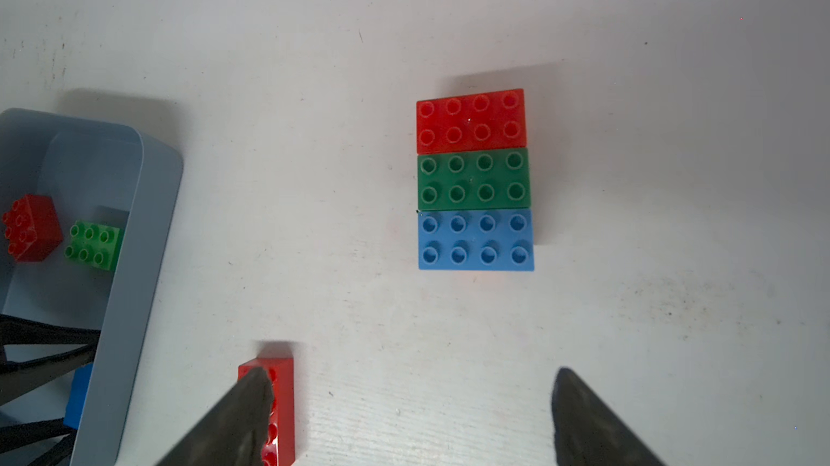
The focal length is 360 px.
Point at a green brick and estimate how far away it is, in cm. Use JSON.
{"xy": [463, 180], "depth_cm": 20.8}
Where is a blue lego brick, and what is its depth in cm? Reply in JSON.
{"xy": [481, 241], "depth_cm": 20.1}
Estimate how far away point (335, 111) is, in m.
0.281
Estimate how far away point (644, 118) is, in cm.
22.5
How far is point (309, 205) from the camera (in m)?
0.275
